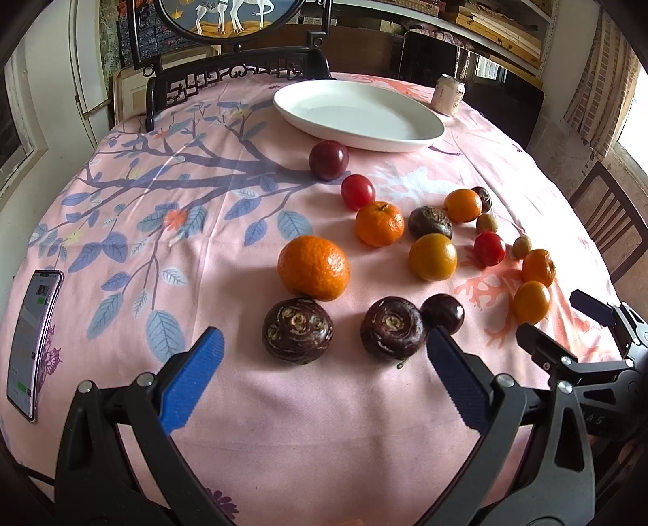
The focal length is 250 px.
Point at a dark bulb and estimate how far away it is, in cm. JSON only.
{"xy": [298, 330], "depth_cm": 13.1}
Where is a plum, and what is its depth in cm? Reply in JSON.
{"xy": [442, 314], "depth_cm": 14.3}
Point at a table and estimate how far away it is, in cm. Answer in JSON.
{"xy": [227, 259], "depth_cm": 17.6}
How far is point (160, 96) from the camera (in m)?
0.328
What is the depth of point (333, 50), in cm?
86.2
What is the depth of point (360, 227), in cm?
18.8
